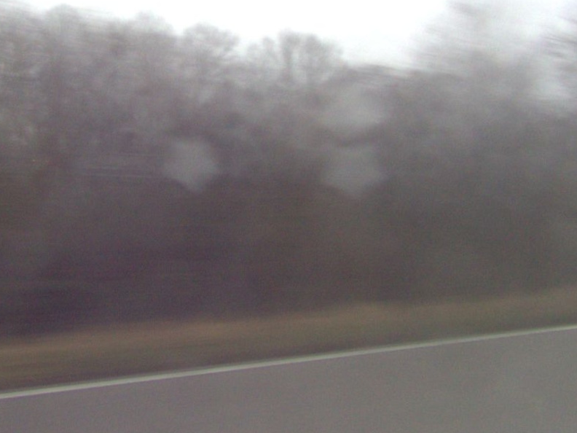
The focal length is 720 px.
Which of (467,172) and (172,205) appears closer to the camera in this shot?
(172,205)

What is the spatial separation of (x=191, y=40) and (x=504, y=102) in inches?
348

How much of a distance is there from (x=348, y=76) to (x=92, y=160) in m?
5.93

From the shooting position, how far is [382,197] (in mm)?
15644

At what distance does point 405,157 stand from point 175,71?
5164 mm

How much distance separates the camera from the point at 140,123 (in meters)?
12.9

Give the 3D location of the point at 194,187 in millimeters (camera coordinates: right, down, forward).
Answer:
(-1692, -500, 12780)

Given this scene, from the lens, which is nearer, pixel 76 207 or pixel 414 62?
pixel 76 207

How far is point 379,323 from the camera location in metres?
9.14

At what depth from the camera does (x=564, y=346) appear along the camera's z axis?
855 centimetres

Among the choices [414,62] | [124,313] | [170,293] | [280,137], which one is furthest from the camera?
[414,62]

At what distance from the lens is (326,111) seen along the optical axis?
14.3m

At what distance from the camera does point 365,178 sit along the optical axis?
1358 cm

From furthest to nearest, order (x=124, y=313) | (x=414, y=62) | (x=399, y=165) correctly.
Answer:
(x=414, y=62) → (x=399, y=165) → (x=124, y=313)

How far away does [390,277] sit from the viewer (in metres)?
15.8

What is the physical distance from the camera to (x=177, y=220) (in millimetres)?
12218

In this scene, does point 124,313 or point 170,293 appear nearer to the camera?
point 124,313

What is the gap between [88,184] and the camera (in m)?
10.9

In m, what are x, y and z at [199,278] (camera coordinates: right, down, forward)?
(-1.52, 1.02, 12.22)

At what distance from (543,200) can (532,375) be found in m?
13.0

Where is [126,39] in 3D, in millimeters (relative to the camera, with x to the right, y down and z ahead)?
(-2865, -3041, 12474)

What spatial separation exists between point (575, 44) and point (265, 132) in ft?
35.9

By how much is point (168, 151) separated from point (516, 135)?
1202cm
